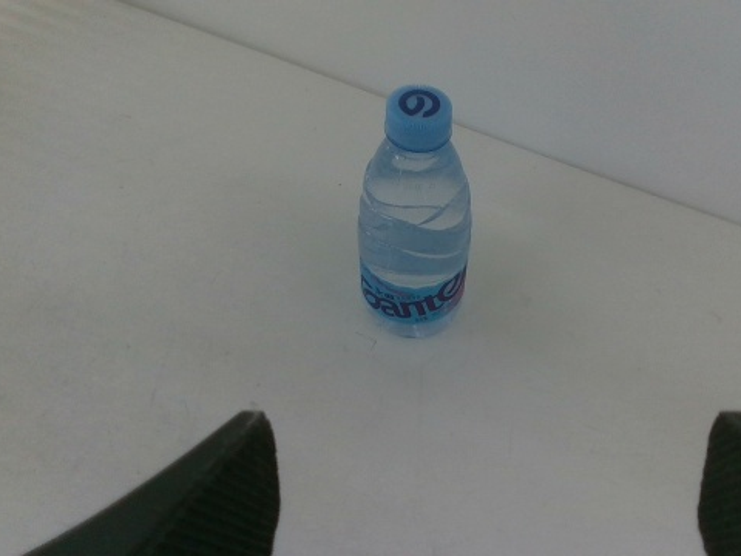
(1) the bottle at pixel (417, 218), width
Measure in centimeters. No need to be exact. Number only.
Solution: 6
